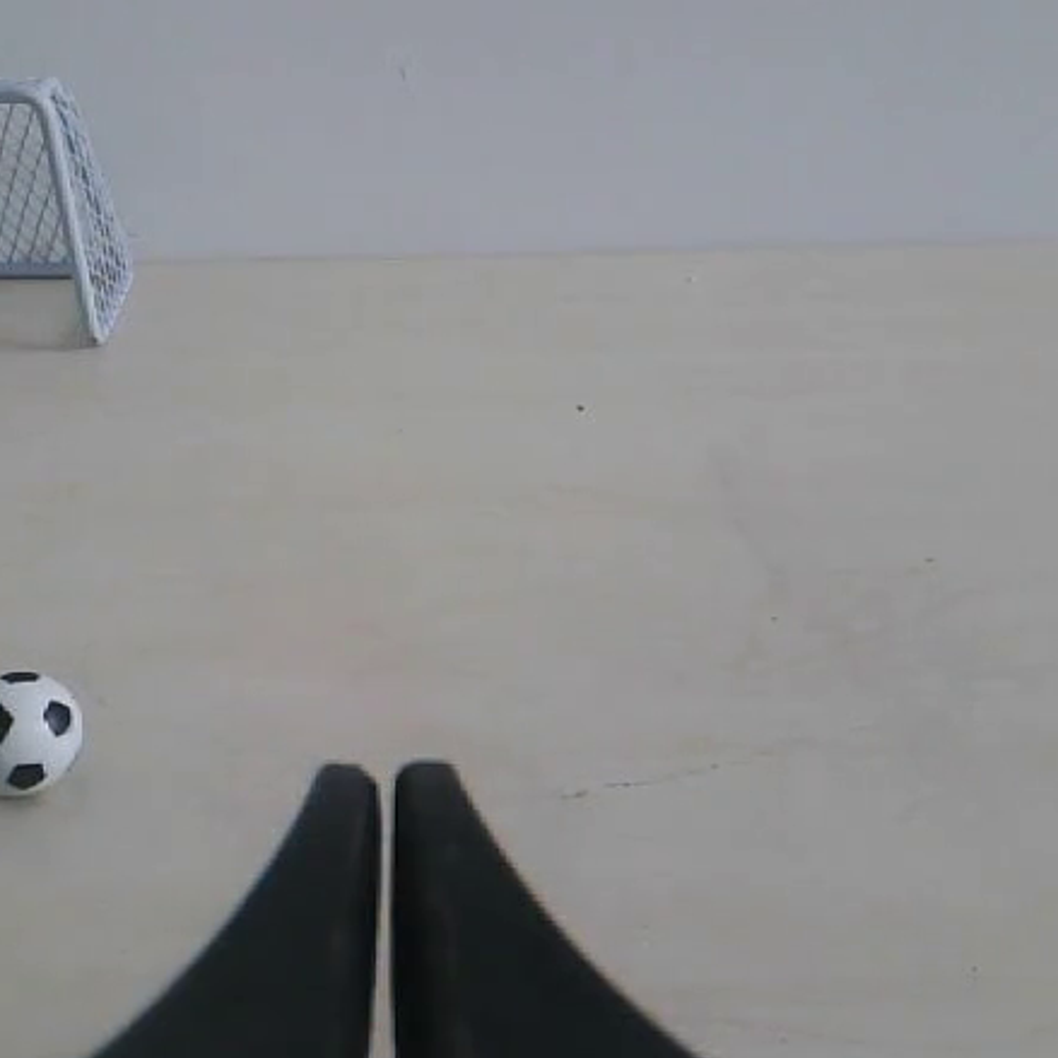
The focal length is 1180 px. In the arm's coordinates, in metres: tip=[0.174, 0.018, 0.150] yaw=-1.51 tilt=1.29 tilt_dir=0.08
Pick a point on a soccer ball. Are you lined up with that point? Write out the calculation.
Soccer ball: at (20, 724)
Going straight down, the gripper lands: below the image
Gap right in the image ≈ -0.111 m
Gap up in the image ≈ 0.160 m
Image right, in the arm's axes = (cos(yaw), sin(yaw)) = (cos(-1.51), sin(-1.51)) = (0.061, -0.998)
Image up, in the arm's axes = (-sin(yaw), cos(yaw)) = (0.998, 0.061)
Move = gap right × image right + gap up × image up = -0.111 × (0.061, -0.998) + 0.160 × (0.998, 0.061) = (0.153, 0.121) m
Target = tip + move = (0.174, 0.018) + (0.153, 0.121) = (0.327, 0.139) m
Distance to move = √(0.153² + 0.121²) = 0.195 m
Lined up (within 0.02 m)? 0.195 ≥ 0.02, so no
